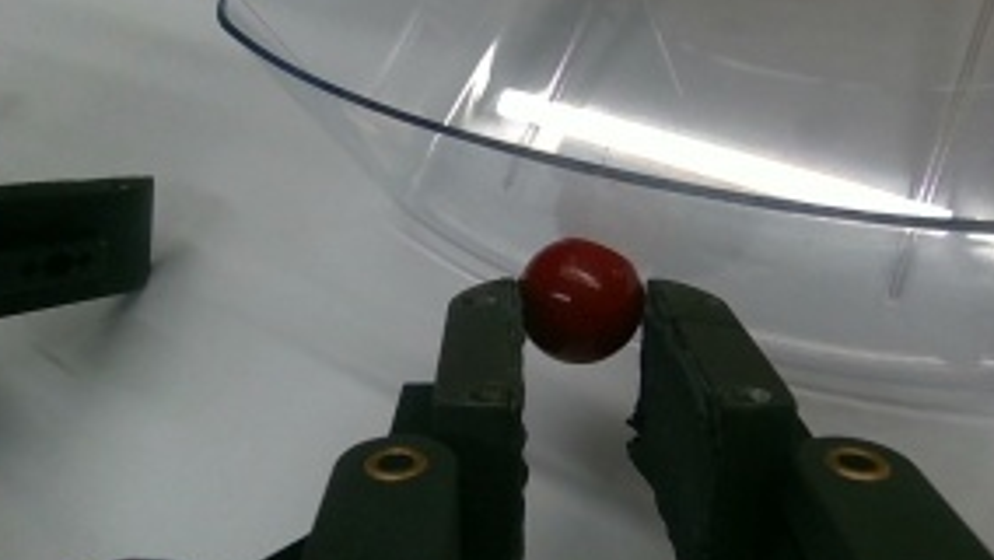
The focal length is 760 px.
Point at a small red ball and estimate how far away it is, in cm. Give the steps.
Location: (582, 299)
Endpoints: (581, 239), (581, 362)
Span in pixels = 362 − 239 = 123 px
True span ≈ 1.5 cm
Depth = focal length × true span ÷ span in pixels = 760 × 1.5 ÷ 123 = 9.3 cm
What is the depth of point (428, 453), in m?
0.07
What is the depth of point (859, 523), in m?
0.06
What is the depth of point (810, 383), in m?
0.12
